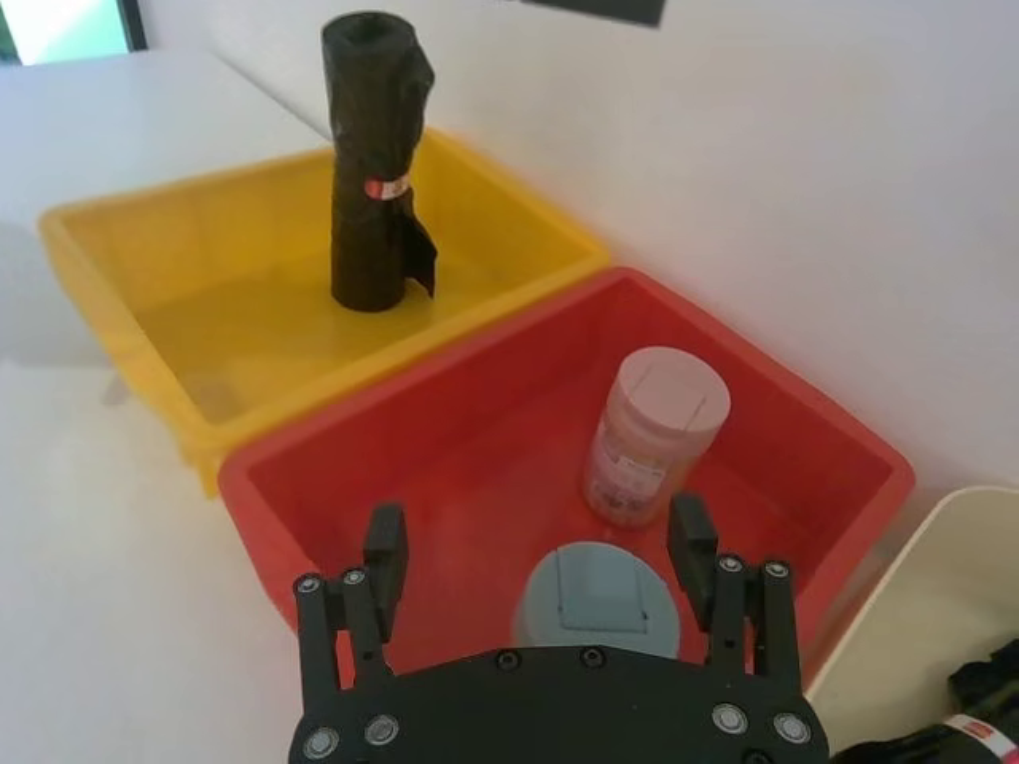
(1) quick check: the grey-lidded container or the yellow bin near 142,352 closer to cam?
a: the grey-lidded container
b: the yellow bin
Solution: a
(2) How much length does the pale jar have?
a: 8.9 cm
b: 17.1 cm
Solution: a
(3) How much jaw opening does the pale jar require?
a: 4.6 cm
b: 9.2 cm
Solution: a
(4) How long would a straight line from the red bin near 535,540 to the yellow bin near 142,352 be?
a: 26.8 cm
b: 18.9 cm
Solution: b
